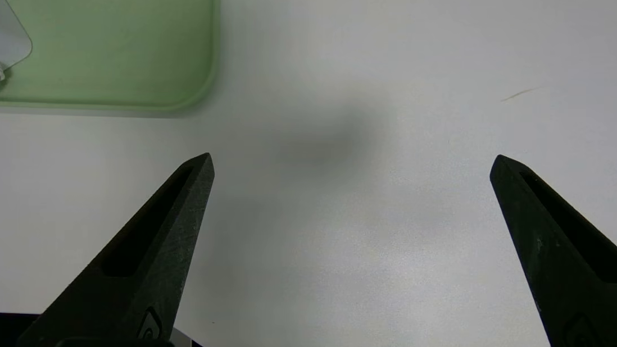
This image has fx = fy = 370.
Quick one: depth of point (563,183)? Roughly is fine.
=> ~24cm.
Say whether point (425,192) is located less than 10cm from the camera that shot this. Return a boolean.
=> False
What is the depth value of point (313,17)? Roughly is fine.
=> ~24cm.
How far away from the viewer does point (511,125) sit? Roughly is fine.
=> ~24cm.
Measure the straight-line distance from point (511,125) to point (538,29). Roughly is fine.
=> ~7cm.
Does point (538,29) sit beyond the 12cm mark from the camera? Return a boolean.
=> True
